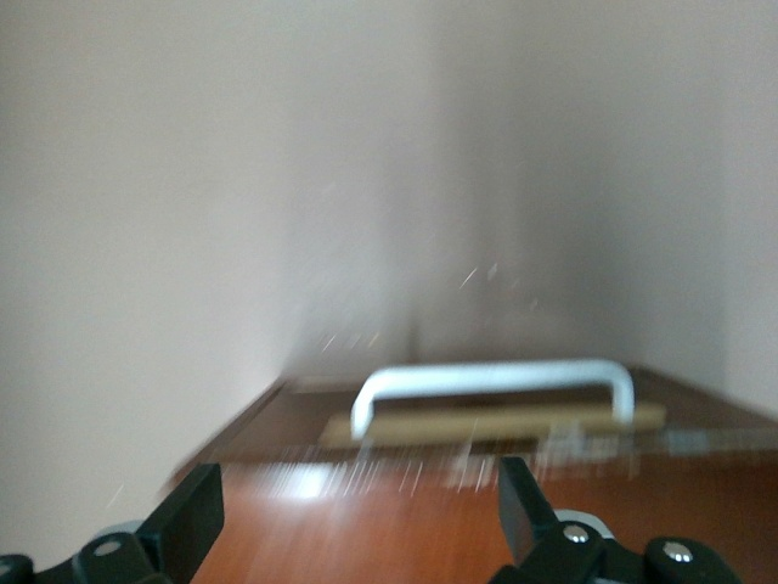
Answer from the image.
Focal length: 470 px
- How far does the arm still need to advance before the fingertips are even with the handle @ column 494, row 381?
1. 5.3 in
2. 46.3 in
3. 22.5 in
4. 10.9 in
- 1
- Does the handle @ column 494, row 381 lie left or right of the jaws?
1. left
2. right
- 2
